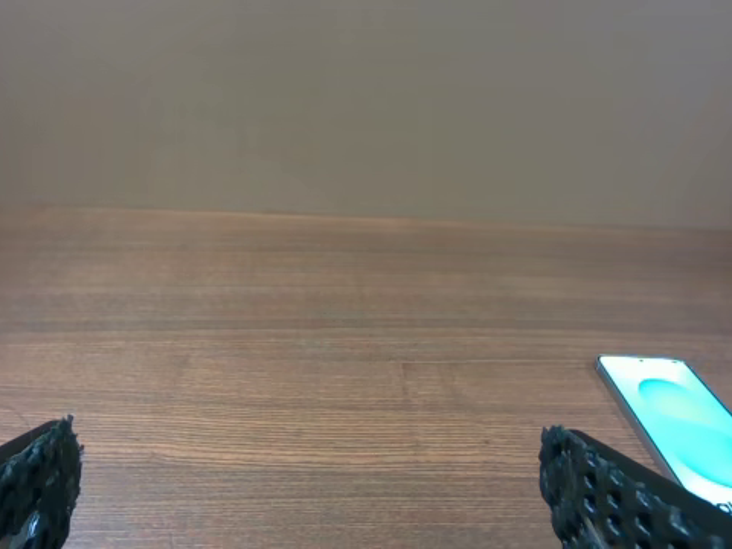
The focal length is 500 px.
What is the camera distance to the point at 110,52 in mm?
512

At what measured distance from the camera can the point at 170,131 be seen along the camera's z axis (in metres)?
0.561

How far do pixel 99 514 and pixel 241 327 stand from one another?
18.5 centimetres

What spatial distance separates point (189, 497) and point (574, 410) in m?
0.265

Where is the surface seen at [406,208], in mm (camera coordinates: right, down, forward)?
(50, -85, 638)

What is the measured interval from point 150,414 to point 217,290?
15.9 centimetres

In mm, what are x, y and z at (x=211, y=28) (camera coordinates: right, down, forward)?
(-165, -262, 510)

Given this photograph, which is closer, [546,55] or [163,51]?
[163,51]

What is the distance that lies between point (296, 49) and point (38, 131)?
31.8 centimetres

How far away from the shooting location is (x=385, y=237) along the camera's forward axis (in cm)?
59.0

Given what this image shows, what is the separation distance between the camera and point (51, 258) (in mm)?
482

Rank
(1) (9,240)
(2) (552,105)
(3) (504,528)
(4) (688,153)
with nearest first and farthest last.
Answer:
(3) (504,528) < (1) (9,240) < (2) (552,105) < (4) (688,153)

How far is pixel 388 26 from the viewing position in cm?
52.8

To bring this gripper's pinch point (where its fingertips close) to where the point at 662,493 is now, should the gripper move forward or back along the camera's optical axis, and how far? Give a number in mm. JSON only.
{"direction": "back", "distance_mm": 23}

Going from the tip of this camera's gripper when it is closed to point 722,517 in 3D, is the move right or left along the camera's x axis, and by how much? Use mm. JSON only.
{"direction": "right", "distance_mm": 55}

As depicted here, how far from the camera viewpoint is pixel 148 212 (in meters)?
0.594

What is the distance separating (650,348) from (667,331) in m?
0.041

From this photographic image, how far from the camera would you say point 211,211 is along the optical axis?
61.3cm

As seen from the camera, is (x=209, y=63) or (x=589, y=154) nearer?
(x=209, y=63)

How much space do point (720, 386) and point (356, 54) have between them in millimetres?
453

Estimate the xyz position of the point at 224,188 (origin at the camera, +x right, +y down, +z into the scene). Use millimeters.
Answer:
(-176, -107, 602)

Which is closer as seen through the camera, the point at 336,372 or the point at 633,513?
the point at 633,513

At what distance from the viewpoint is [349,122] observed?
1.892 ft

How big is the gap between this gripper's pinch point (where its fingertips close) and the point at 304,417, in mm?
247

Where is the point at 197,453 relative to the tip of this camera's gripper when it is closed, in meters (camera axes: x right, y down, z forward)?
(-0.094, 0.076, 0.200)

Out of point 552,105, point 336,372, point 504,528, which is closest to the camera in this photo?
point 504,528

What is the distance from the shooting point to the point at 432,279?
1.668ft
